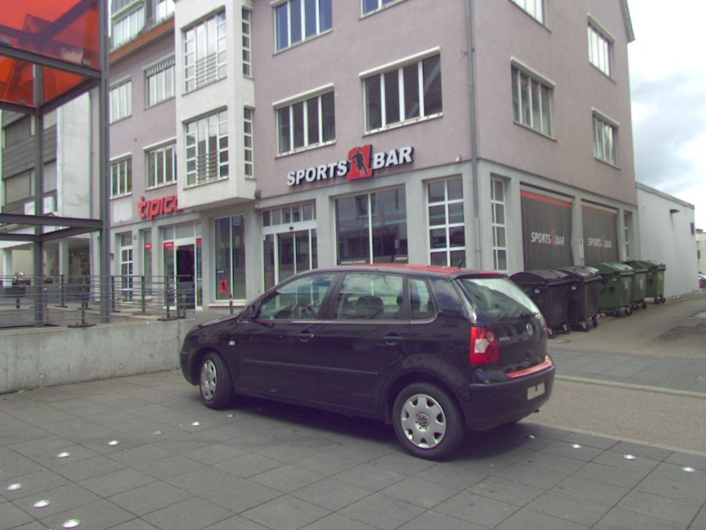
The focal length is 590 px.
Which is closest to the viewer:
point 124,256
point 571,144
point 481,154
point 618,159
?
point 481,154

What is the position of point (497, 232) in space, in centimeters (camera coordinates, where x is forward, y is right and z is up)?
(1405, 338, 75)

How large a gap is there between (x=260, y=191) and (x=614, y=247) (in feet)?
39.1

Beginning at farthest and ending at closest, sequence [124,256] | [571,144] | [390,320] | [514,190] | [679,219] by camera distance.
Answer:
[679,219] → [124,256] → [571,144] → [514,190] → [390,320]

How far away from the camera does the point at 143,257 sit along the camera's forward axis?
22.2 m

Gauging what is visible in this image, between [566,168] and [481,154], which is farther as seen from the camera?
[566,168]

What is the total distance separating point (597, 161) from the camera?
62.6 feet

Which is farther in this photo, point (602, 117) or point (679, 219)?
point (679, 219)

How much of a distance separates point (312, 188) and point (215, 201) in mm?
3428

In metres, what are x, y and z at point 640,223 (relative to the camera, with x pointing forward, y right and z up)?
(22.37, 10.64, 1.51)

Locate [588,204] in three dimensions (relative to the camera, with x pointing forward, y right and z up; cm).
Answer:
(1851, 722, 182)

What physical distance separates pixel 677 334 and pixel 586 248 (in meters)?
5.39

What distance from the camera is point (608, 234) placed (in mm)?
19860

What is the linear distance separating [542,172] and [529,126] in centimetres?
122

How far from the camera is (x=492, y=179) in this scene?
13.7m

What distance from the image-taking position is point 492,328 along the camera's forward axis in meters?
4.35

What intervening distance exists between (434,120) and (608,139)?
9631mm

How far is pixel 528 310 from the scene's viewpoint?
15.3 ft

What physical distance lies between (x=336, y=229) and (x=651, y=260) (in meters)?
11.6

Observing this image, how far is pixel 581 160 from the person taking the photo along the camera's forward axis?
17913 mm

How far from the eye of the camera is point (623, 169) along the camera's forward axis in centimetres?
2124

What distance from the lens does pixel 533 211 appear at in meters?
15.3
